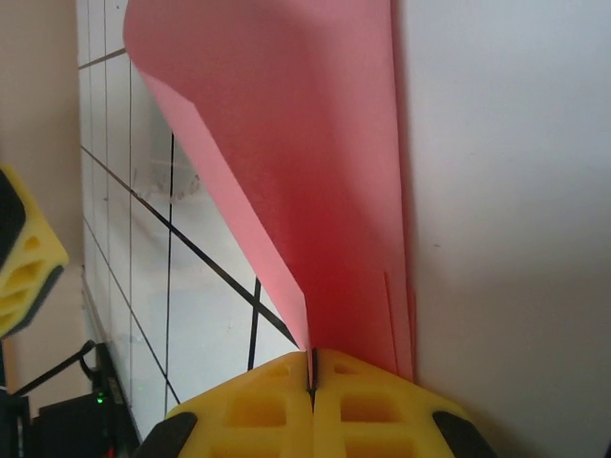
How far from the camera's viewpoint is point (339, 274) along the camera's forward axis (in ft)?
0.28

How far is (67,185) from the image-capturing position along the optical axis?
556mm

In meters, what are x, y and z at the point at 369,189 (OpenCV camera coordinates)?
(0.013, -0.009, 0.078)

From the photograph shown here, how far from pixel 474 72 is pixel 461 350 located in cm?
5.0

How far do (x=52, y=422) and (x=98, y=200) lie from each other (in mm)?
224

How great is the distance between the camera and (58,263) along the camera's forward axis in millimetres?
116

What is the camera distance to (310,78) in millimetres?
79

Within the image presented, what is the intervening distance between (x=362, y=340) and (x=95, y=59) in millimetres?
421

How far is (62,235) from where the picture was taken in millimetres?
575

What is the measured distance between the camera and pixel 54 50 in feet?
1.66

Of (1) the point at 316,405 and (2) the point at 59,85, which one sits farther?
(2) the point at 59,85

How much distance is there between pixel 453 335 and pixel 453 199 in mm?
26

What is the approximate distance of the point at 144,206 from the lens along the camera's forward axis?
25.5 centimetres

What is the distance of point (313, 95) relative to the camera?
8.0 centimetres

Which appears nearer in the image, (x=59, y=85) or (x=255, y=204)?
(x=255, y=204)

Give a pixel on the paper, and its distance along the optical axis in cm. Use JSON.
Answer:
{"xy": [315, 172], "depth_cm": 8.2}

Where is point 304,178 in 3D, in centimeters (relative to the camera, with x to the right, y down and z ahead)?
(0.0, -1.2, 8.2)

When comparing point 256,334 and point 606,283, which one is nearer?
point 606,283
